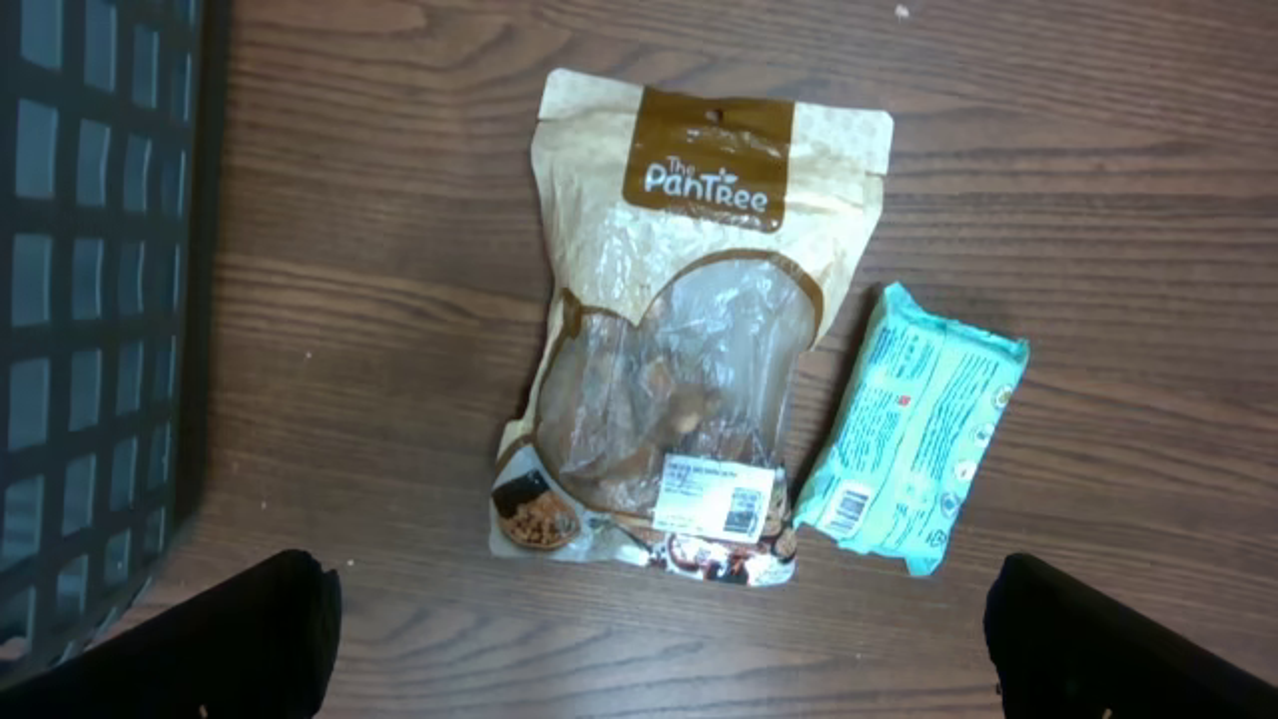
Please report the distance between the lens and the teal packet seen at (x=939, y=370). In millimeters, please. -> around 292 millimeters
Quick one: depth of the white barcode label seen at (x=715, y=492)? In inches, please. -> around 11.4 inches
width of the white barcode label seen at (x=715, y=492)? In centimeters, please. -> around 4.8 centimeters
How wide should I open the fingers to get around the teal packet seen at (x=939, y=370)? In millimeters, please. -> around 71 millimeters
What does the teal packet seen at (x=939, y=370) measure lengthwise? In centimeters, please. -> around 11.6 centimeters
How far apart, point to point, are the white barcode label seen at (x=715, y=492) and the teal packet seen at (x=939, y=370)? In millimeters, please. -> around 115 millimeters
